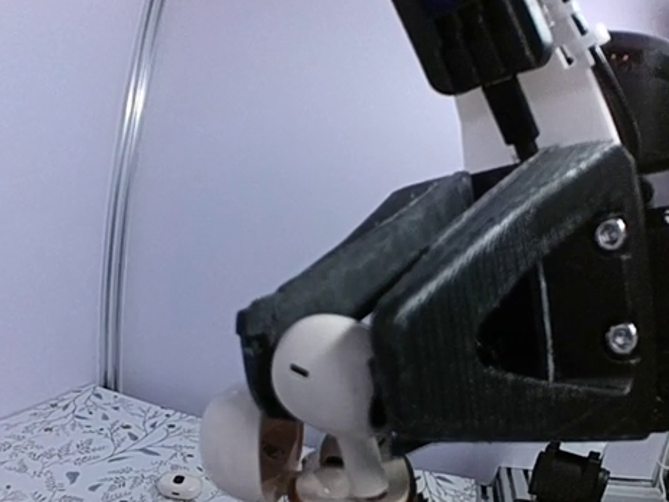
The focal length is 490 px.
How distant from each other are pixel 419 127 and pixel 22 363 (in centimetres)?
72.9

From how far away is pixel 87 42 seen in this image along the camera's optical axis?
2.296 feet

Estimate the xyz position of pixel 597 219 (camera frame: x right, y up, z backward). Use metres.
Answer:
(0.051, 0.007, -0.086)

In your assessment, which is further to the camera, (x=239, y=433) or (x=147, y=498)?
(x=147, y=498)

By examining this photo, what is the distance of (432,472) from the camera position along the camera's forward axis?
2.247 feet

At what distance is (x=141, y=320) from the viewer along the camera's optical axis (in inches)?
34.07

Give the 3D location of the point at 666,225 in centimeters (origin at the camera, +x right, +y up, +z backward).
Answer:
(7.8, 0.7, -9.8)

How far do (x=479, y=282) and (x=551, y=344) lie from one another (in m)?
0.043

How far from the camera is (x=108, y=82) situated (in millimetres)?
778

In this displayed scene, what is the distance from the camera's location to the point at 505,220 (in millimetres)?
68

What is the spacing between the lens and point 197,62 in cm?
82.3

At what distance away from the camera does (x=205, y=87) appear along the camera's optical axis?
81.9 cm

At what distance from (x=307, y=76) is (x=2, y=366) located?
2.186ft

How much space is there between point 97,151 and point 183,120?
16.5 cm

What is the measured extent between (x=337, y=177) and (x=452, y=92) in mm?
642

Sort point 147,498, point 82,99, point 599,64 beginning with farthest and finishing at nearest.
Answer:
point 82,99 > point 147,498 > point 599,64

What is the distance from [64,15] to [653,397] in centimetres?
84.1

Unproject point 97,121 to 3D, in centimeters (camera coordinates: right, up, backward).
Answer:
(-41.5, 23.0, -77.3)

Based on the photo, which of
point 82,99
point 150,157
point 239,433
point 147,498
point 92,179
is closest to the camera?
point 239,433

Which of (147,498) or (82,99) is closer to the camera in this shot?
(147,498)

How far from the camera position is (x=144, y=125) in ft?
2.801

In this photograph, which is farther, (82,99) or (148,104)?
(148,104)

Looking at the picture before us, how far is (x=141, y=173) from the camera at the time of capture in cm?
85.7
